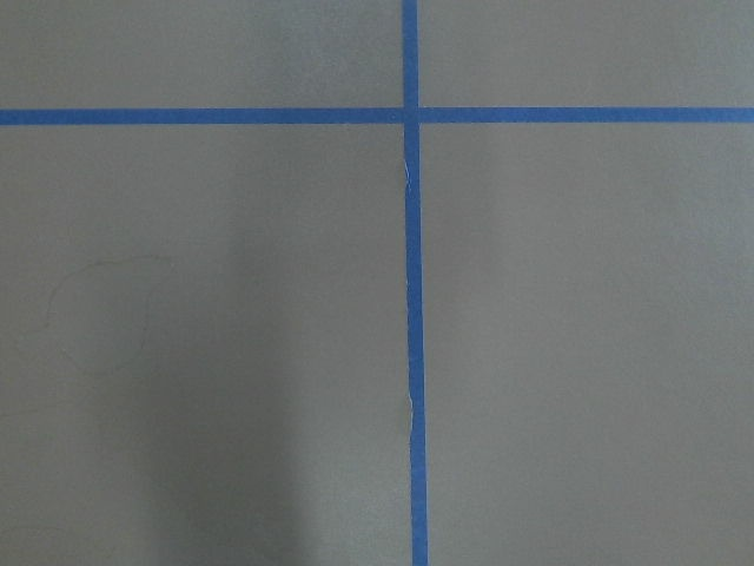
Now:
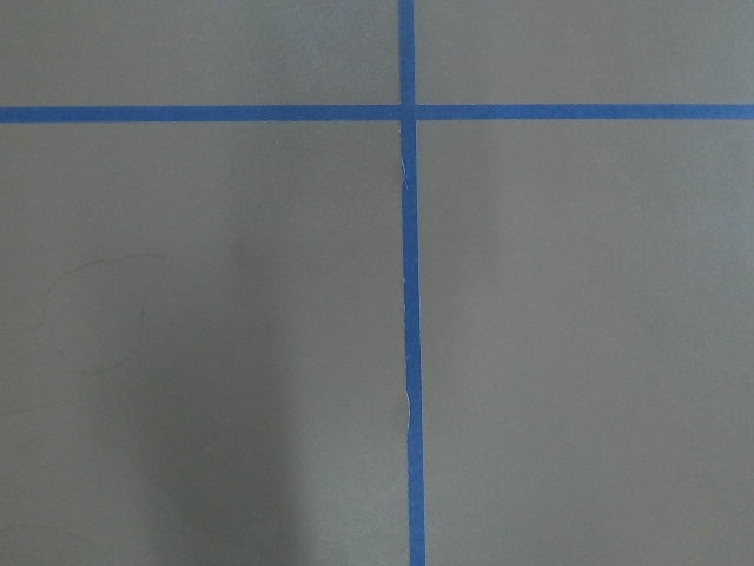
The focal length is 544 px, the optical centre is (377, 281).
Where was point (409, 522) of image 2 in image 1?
[412, 524]
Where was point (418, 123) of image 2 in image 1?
[422, 125]
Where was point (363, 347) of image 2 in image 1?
[366, 349]
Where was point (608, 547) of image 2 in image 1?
[610, 549]
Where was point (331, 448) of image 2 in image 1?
[334, 450]
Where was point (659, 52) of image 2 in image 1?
[661, 55]
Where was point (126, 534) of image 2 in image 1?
[130, 535]
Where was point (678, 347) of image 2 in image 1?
[680, 349]
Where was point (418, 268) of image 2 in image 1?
[421, 270]
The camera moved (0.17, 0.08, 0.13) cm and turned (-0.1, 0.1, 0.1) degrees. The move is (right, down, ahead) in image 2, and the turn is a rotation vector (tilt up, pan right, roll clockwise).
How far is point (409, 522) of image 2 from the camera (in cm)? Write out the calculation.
Same point in image 1: (412, 524)
Lens distortion: small
With the camera's turn undone = (412, 524) rotated by (0.1, -0.1, -0.1) degrees = (411, 523)
Parallax in x = 411 - 409 = 2 px, too small to triangulate
Estimated depth ≈ 35.1 cm
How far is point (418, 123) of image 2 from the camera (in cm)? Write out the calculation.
Same point in image 1: (422, 125)
Lens distortion: small
With the camera's turn undone = (422, 125) rotated by (0.1, -0.1, -0.1) degrees = (421, 124)
Parallax in x = 421 - 418 = 3 px, too small to triangulate
Estimated depth ≈ 35.6 cm
